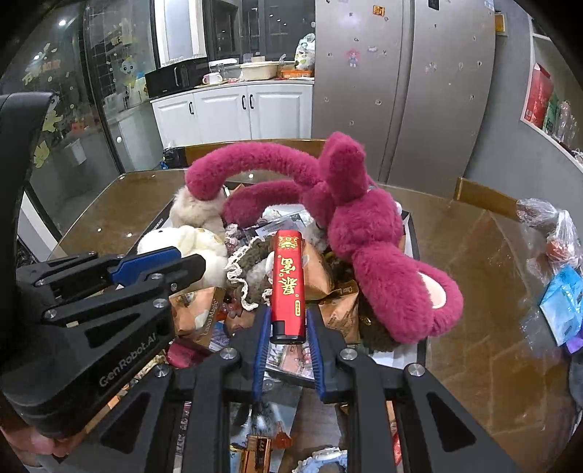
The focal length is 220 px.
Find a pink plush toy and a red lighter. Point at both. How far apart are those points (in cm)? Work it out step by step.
Pink plush toy: pixel (359, 215), depth ≈ 14.6 cm
Red lighter: pixel (288, 304), depth ≈ 12.5 cm
Offset in the image plane ≈ 7.3 cm
Depth offset = 14.6 - 12.5 = 2.1 cm
Total distance = √(offset in the image plane² + depth offset²) = √(7.3² + 2.1²) = 7.6 cm
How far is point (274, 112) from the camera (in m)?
1.327
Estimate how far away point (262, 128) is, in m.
1.436
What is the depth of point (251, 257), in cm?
20.2
